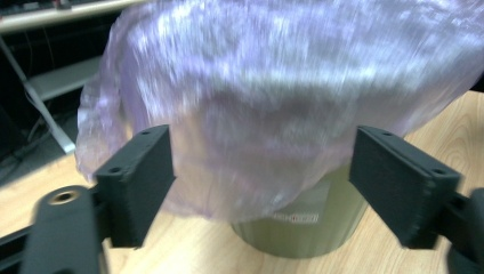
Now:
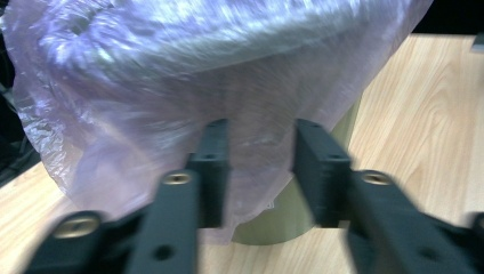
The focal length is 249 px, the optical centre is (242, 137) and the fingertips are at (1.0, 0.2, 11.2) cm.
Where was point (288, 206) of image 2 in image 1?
[326, 223]
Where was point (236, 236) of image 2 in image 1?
[263, 245]
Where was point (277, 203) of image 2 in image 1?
[321, 218]
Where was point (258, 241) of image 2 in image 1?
[288, 253]
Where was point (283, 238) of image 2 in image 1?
[312, 253]
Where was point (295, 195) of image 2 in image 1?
[336, 213]
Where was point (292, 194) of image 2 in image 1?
[334, 212]
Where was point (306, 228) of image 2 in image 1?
[333, 248]
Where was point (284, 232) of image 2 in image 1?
[315, 247]
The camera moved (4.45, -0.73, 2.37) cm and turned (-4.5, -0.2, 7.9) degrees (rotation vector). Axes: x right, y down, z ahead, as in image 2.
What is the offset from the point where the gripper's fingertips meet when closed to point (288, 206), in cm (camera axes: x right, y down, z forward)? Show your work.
In image 1: (326, 223)
Lens distortion: small
With the camera's turn undone = (326, 223) rotated by (4.5, 0.2, -7.9) degrees = (335, 190)
Disparity in x = 335 − 288 = 47 px
Pixels from centre = 335 − 242 = 93 px
Depth = (focal length × move right − pixels from centre × move ahead) / disparity = (249 × 4.45 − 93 × 2.37) / 47 = (1108.05 − 220.41) / 47 = 887.64 / 47 = 18.9 cm
Right of the camera = (x − centre x) × depth / focal length = (288 − 242) × 18.9 / 249 = 3.5 cm
Down from the camera = (y − centre y) × depth / focal length = (206 − 137) × 18.9 / 249 = 5.2 cm
Offset = (right, down, depth) − fingertips = (3.5, 5.2, 18.9) − (1.0, 0.2, 11.2) = (2.5, 5.0, 7.7) cm
Is that point where the fingertips would close? no
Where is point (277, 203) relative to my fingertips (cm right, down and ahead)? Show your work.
In image 1: (321, 218)
Lens distortion: small
With the camera's turn undone = (321, 218) rotated by (4.5, 0.2, -7.9) degrees = (329, 186)
Disparity in x = 329 − 277 = 52 px
Pixels from centre = 329 − 242 = 87 px
Depth = (focal length × move right − pixels from centre × move ahead) / disparity = (249 × 4.45 − 87 × 2.37) / 52 = (1108.05 − 206.19) / 52 = 901.86 / 52 = 17.3 cm
Right of the camera = (x − centre x) × depth / focal length = (277 − 242) × 17.3 / 249 = 2.4 cm
Down from the camera = (y − centre y) × depth / focal length = (203 − 137) × 17.3 / 249 = 4.6 cm
Offset = (right, down, depth) − fingertips = (2.4, 4.6, 17.3) − (1.0, 0.2, 11.2) = (1.4, 4.4, 6.1) cm
Is that point where the fingertips would close? no
